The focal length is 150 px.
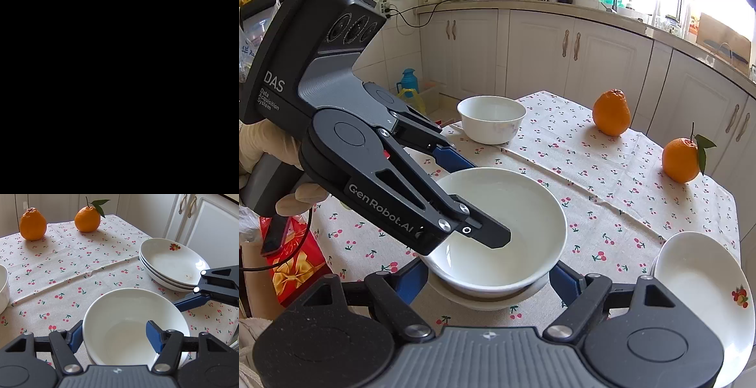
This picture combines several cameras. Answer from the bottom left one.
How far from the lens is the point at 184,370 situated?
2.13 inches

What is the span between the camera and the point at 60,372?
5.8 cm

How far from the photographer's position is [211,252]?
763 mm

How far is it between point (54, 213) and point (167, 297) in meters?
1.02

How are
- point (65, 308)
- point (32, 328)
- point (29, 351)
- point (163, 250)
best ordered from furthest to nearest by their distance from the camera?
point (163, 250)
point (65, 308)
point (32, 328)
point (29, 351)

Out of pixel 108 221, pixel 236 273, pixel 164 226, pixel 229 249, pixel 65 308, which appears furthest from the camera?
pixel 164 226

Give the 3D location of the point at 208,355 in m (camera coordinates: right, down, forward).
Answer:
(0.044, 0.032, 0.062)

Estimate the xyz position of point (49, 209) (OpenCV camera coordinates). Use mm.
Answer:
(-489, -569, 888)

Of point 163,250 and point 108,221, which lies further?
point 108,221

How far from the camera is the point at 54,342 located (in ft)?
0.28

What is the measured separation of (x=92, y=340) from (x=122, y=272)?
214 millimetres

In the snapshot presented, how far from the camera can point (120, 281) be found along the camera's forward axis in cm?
31.3

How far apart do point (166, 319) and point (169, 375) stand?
0.13 m

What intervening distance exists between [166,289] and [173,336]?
0.775 ft

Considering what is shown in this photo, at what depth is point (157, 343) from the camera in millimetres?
109

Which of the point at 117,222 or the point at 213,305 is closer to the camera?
the point at 213,305

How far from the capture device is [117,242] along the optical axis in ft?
1.42

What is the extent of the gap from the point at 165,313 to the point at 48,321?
0.17 meters

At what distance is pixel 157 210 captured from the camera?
93.2cm

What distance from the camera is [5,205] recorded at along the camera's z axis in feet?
2.12

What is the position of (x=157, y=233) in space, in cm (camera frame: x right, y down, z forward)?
(27.4, -40.9, 101.9)

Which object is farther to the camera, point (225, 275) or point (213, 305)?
point (213, 305)

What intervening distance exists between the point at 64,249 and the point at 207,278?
327 mm
